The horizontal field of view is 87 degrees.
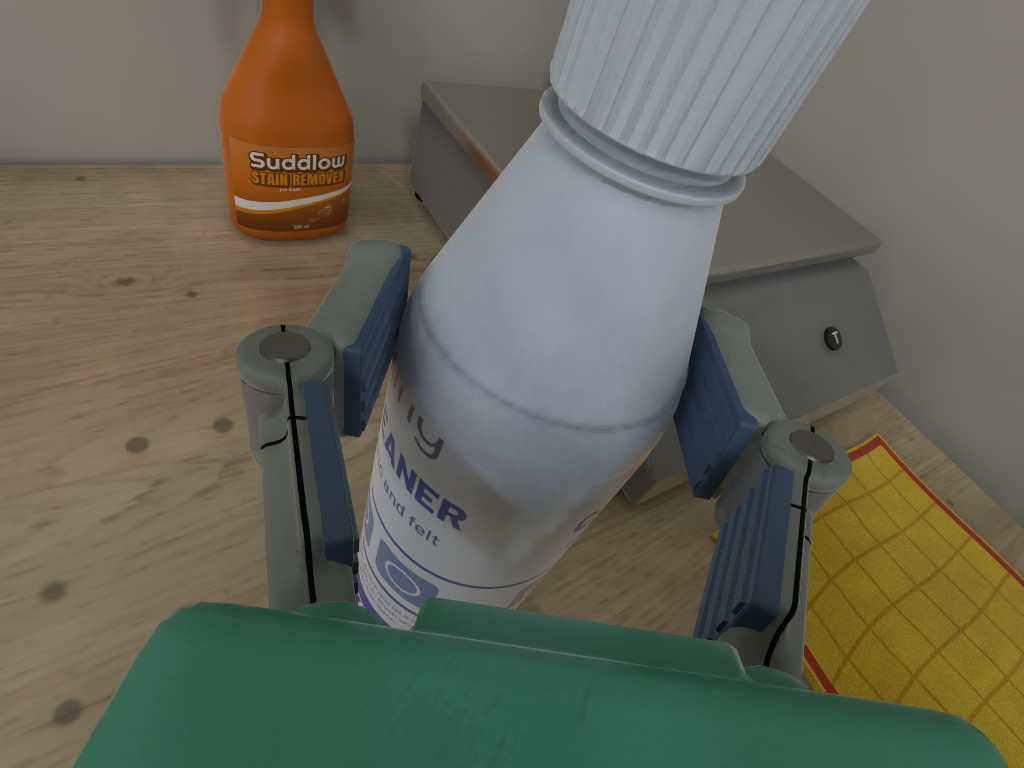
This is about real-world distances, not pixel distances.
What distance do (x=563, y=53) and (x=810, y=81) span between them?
0.111 ft

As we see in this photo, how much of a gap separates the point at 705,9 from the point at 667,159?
0.017 meters

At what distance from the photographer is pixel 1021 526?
0.468 meters

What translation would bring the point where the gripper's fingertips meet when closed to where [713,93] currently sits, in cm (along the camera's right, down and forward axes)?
(1.8, -2.6, -5.8)

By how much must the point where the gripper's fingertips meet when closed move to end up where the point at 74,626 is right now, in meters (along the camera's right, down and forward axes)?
(-0.180, 0.107, 0.085)

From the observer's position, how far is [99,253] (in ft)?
1.091

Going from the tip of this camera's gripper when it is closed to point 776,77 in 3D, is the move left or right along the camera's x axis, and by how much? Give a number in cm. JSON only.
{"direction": "right", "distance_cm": 2.5}

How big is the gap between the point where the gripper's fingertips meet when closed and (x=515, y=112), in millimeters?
325

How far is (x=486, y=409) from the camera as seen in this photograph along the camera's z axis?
0.101 meters

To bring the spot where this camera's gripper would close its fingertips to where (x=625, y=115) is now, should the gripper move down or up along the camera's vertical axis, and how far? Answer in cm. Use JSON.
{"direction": "up", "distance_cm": 2.5}

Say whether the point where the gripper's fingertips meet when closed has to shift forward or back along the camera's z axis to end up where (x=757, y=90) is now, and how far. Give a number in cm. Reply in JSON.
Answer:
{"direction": "back", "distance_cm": 5.8}

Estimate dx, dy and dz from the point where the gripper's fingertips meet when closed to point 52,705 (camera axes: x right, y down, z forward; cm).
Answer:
(-17.5, 12.8, 6.9)

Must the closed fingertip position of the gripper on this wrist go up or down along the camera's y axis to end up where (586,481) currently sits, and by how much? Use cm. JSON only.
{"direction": "down", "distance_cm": 3.1}

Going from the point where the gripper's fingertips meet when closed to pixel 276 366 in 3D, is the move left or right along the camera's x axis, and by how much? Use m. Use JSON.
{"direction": "left", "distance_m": 0.044}

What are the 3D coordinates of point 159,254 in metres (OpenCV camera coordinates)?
(-0.227, -0.083, 0.346)

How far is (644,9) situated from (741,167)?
26 mm

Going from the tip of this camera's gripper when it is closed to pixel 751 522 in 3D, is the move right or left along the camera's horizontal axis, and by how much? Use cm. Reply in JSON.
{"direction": "right", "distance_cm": 3.0}

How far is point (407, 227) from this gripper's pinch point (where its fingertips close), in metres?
0.349

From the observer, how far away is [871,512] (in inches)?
15.02

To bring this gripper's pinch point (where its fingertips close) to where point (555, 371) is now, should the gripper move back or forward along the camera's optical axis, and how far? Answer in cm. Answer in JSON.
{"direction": "back", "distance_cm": 3.2}
